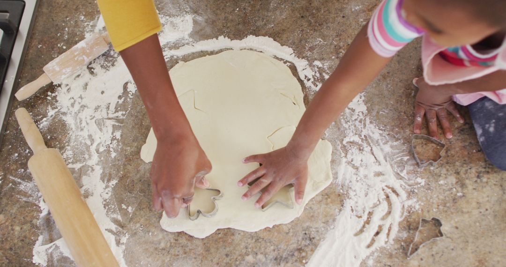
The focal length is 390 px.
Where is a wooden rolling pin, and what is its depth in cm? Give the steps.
Position in the image: (68, 64)
Opposite edges: (16, 97), (108, 36)
Size in the image = sqrt((108 - 16)^2 + (97 - 36)^2) = 110 px
Actual size ≈ 20.0 cm
Depth = focal length * actual size / size in the image = 390 * 20.0 / 110 = 70.9 cm
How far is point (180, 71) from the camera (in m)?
0.704
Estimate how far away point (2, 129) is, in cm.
70.3
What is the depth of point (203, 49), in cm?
73.5
